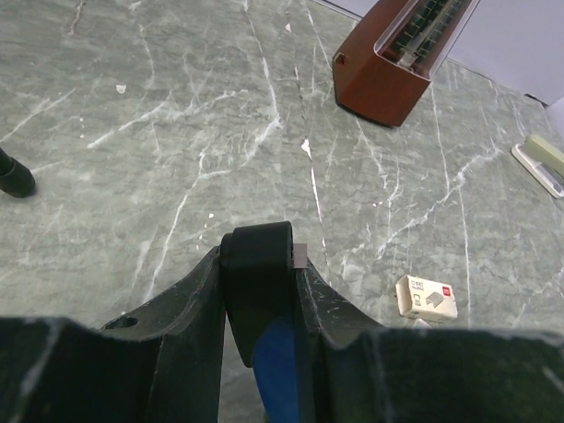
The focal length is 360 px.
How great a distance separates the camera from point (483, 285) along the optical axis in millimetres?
383

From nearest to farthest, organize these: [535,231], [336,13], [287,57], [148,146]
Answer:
[148,146]
[287,57]
[535,231]
[336,13]

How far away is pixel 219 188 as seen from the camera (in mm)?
296

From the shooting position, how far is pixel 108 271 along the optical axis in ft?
0.746

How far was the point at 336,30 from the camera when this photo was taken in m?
0.516

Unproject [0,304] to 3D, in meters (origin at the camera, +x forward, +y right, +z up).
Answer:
(0.195, -0.156, -0.051)

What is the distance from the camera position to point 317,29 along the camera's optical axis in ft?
1.619

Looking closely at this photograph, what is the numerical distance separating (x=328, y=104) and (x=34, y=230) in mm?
318

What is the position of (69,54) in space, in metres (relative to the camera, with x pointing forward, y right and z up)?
(0.296, -0.176, 0.130)

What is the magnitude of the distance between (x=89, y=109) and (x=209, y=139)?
96 millimetres

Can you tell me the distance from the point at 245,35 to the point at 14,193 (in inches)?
11.78

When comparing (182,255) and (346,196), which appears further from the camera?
(346,196)

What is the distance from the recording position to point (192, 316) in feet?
0.267

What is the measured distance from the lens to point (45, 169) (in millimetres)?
242

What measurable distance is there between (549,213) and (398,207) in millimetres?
309

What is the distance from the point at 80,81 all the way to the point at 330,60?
303 millimetres

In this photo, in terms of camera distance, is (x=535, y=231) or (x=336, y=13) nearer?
(x=535, y=231)

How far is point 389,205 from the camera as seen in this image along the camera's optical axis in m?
0.380

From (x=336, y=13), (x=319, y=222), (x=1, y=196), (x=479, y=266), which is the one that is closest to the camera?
(x=1, y=196)

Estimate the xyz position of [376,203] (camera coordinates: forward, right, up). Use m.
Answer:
(0.372, 0.097, 0.008)

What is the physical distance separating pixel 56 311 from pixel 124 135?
0.140m

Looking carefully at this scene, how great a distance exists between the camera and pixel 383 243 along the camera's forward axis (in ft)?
1.141

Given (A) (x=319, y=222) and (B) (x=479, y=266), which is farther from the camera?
(B) (x=479, y=266)
